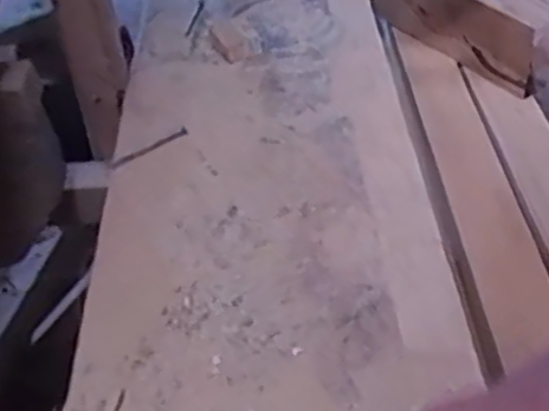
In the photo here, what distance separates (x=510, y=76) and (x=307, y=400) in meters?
0.590

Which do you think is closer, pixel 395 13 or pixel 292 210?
pixel 292 210

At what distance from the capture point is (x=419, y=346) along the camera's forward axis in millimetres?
452

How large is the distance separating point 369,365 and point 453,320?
66 mm

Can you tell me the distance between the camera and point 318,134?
622 mm

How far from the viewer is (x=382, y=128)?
24.73 inches

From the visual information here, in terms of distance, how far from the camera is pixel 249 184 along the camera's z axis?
59.0 centimetres

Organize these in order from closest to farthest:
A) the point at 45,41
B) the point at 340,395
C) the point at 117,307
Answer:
the point at 340,395 < the point at 117,307 < the point at 45,41

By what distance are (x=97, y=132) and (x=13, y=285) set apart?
35.5 cm

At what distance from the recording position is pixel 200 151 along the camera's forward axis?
61.9cm

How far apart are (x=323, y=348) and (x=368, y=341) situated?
29 millimetres

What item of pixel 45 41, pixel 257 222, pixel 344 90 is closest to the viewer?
pixel 257 222

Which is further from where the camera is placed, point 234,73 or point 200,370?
point 234,73

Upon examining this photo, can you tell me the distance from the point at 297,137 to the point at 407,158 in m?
0.096

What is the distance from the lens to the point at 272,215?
558 mm

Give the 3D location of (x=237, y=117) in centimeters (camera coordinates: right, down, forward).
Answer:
(-3.1, -7.7, 64.0)

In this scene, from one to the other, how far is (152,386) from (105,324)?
0.207 feet

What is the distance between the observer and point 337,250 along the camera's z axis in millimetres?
524

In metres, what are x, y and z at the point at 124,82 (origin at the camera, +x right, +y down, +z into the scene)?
(-0.137, -0.115, 0.694)

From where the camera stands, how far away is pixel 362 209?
1.811ft

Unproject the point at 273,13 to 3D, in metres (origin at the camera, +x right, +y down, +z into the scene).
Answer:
(0.001, -0.206, 0.781)

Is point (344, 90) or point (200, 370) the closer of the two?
point (200, 370)

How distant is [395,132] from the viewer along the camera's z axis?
621 millimetres
